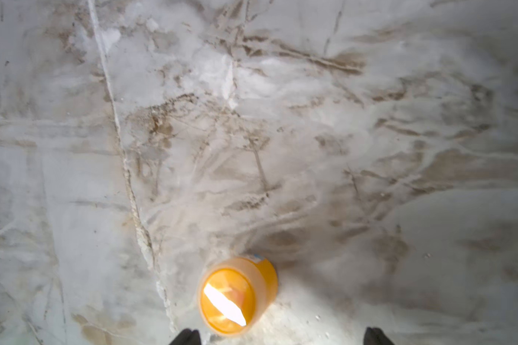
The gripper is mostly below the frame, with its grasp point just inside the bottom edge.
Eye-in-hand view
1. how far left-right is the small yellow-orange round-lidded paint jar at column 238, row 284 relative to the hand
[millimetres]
Left: 21mm.
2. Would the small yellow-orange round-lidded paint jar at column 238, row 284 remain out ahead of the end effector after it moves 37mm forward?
No.
